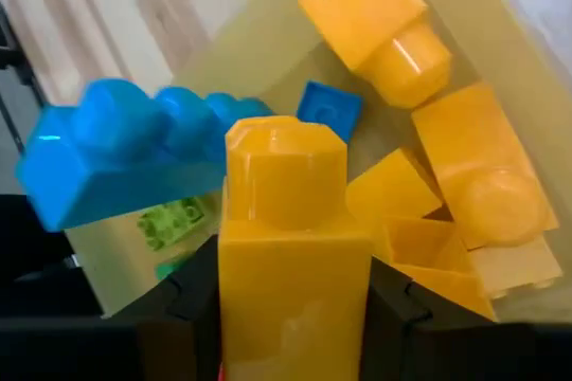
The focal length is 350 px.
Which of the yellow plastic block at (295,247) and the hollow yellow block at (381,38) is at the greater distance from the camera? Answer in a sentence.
That would be the hollow yellow block.
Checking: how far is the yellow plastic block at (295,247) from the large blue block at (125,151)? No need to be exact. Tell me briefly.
Close to 0.08 m.
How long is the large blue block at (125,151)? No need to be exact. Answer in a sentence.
It comes to about 0.13 m.
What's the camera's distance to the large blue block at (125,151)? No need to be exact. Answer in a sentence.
The depth is 0.12 m.
